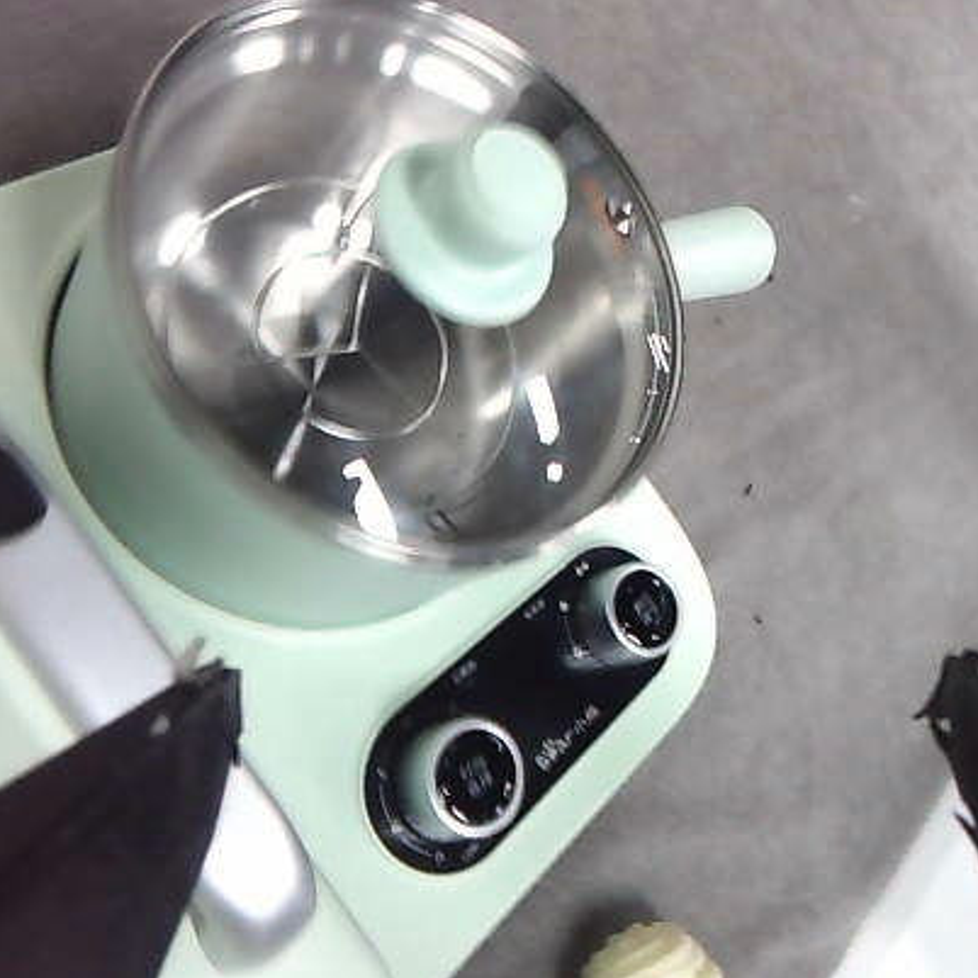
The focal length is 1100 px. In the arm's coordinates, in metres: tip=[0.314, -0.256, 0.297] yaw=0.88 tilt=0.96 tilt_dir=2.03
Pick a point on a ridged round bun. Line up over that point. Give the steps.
Ridged round bun: at (653, 967)
Going straight down, the gripper lands at: (253, 849)
Error right in the picture ≈ 0.167 m
Error up in the picture ≈ -0.017 m
Picture right, in the arm's axes = (cos(yaw), sin(yaw)) = (cos(0.88), sin(0.88)) = (0.637, 0.771)
Picture up, in the arm's axes = (-sin(yaw), cos(yaw)) = (-0.771, 0.637)
Move = error right * picture right + error up * picture up = 0.167 * (0.637, 0.771) + (-0.017) * (-0.771, 0.637) = (0.119, 0.118) m
Goal = tip + move = (0.314, -0.256) + (0.119, 0.118) = (0.433, -0.138) m
Length of the move = sqrt(0.119^2 + 0.118^2) = 0.168 m
Lined up before the move (within 0.02 m)? 0.168 >= 0.02, so no
